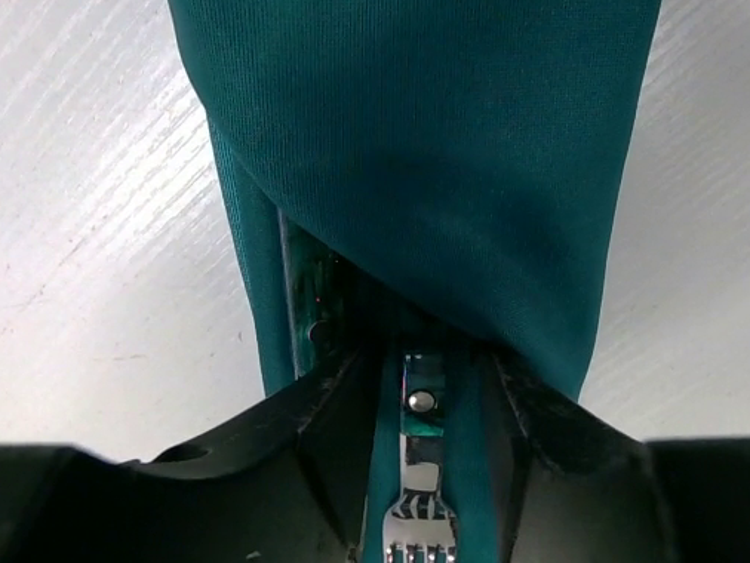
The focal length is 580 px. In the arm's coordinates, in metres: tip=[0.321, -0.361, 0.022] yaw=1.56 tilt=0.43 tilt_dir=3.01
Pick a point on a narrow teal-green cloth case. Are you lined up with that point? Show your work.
Narrow teal-green cloth case: pixel (418, 80)
Going straight down, the gripper lands at: (427, 341)
Gap right in the image ≈ 0.000 m
Gap up in the image ≈ 0.065 m
Image right, in the arm's axes = (cos(yaw), sin(yaw)) = (cos(1.56), sin(1.56)) = (0.011, 1.000)
Image up, in the arm's axes = (-sin(yaw), cos(yaw)) = (-1.000, 0.011)
Move = gap right × image right + gap up × image up = 0.000 × (0.011, 1.000) + 0.065 × (-1.000, 0.011) = (-0.065, 0.001) m
New position = tip + move = (0.321, -0.361) + (-0.065, 0.001) = (0.256, -0.360) m
Distance to move = √((-0.065)² + 0.001²) = 0.065 m
Lined up (within 0.02 m)? 0.065 ≥ 0.02, so no
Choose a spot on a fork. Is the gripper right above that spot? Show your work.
Fork: pixel (421, 525)
Going straight down, the gripper lands at: (427, 341)
Gap right in the image ≈ -0.003 m
Gap up in the image ≈ -0.053 m
Image right, in the arm's axes = (cos(yaw), sin(yaw)) = (cos(1.56), sin(1.56)) = (0.011, 1.000)
Image up, in the arm's axes = (-sin(yaw), cos(yaw)) = (-1.000, 0.011)
Move = gap right × image right + gap up × image up = -0.003 × (0.011, 1.000) + (-0.053) × (-1.000, 0.011) = (0.053, -0.004) m
New position = tip + move = (0.321, -0.361) + (0.053, -0.004) = (0.374, -0.365) m
Distance to move = √(0.053² + (-0.004)²) = 0.053 m
Lined up (within 0.02 m)? 0.053 ≥ 0.02, so no
